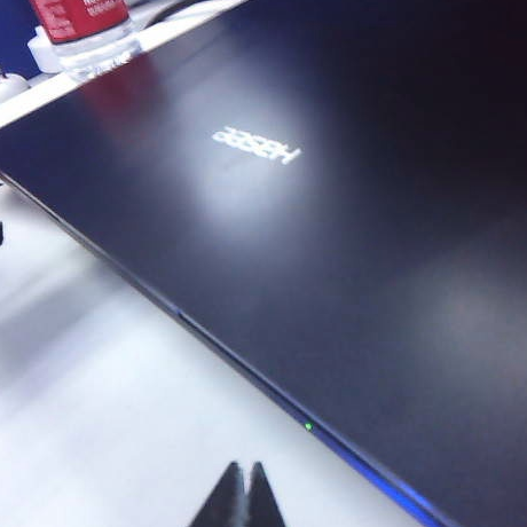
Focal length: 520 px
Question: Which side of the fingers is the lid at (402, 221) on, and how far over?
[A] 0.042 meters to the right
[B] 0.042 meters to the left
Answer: A

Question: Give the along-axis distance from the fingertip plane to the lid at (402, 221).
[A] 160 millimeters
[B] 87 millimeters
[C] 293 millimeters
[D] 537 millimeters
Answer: B

